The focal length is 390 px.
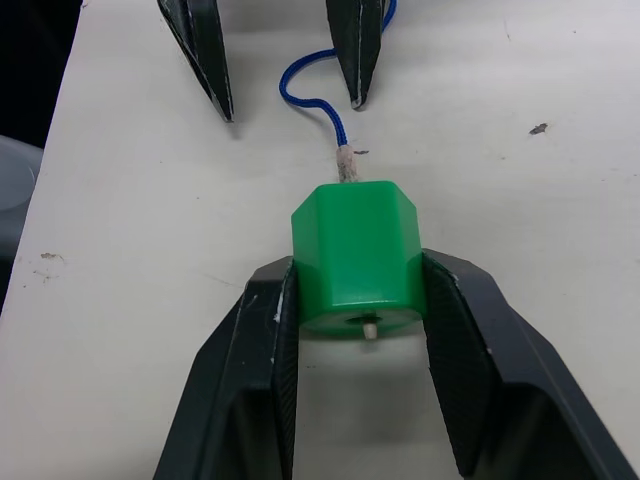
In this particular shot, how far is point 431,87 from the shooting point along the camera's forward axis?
12.9cm

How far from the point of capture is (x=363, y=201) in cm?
8.7

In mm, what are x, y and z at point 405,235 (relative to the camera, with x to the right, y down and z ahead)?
(19, 0, 85)

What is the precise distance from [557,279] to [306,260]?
6.5 cm

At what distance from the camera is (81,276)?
0.342ft

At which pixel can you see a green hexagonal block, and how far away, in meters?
(355, 256), 0.082 meters

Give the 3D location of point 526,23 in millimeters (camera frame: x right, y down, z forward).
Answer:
(76, -79, 143)

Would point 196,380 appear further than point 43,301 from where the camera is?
No

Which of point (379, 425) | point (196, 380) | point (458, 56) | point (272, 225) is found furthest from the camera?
point (458, 56)

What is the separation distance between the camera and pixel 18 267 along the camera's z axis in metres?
0.106

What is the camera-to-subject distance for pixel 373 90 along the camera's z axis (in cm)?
12.8

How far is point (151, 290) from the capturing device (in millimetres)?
102

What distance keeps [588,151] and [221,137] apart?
113mm

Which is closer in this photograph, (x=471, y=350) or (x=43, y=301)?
(x=471, y=350)

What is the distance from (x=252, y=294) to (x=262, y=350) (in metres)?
0.014

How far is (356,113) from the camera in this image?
0.124 meters

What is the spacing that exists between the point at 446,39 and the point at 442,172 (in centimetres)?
5.8

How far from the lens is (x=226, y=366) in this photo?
0.060 metres
